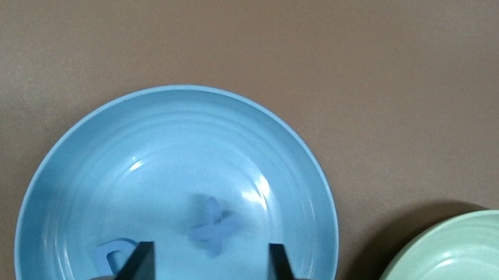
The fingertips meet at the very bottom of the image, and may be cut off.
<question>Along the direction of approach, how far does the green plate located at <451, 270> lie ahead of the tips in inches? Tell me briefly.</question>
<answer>3.2 inches forward.</answer>
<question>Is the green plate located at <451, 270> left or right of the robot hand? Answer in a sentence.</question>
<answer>Pretty sure it's right.</answer>
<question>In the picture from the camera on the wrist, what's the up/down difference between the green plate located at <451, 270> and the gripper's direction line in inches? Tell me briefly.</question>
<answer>Approximately 1.6 inches down.</answer>
